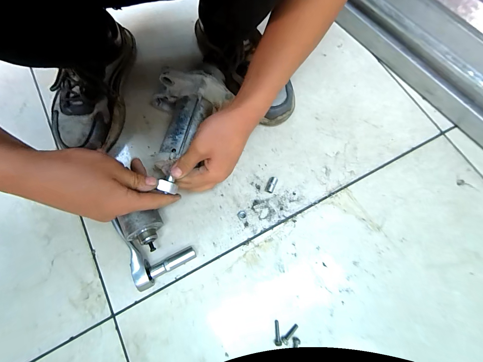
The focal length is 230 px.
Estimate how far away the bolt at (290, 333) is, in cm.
31.1
